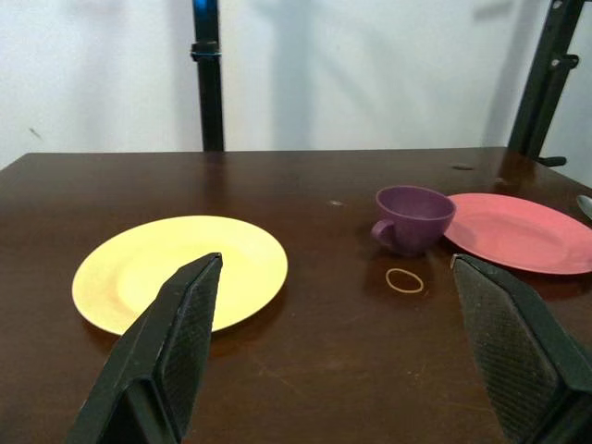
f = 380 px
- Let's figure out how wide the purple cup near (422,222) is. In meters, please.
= 0.072
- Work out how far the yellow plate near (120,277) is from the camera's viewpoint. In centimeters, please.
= 35.2
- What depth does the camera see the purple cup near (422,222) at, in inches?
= 15.7
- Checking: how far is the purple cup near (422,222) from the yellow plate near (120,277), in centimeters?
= 30.6
